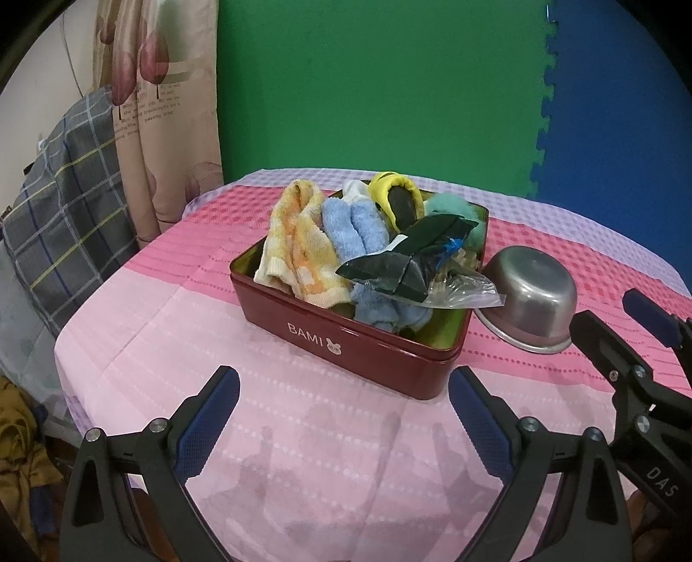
[request] Now determine: point 297,335 or the dark red rectangular tin seen at 346,342, which is farther from the camera?
[reply] Point 297,335.
[request] At what distance from the camera does point 402,102 appear? Measure in cm.
[reply] Approximately 42.1 cm.
[request] How far does point 318,362 lie from the point of view of this shot? Measure in cm.
[reply] Approximately 18.6 cm.
[request] How far into the scene is point 406,331, counting from the camera? Measure in cm.
[reply] Approximately 19.2 cm.
[request] Farther one, point 267,103 or point 547,160?
[reply] Point 267,103.
[request] Could you tell me how far apart the dark red rectangular tin seen at 346,342 and point 547,160 really are? Measure in cm.
[reply] Approximately 56.2 cm.
